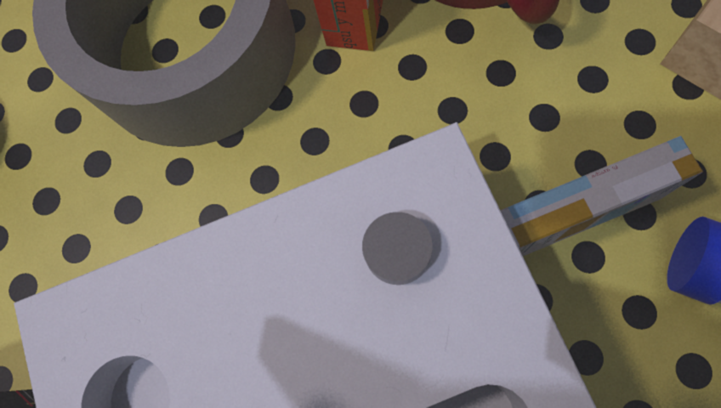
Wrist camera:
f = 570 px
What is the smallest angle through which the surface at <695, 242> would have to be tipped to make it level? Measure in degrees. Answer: 90
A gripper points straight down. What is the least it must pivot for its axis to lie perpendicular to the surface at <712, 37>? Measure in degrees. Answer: 90
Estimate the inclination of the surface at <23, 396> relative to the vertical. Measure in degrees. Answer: 0
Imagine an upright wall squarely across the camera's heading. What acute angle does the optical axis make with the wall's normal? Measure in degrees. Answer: 74
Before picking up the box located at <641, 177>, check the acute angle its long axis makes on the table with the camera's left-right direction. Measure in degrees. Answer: 22
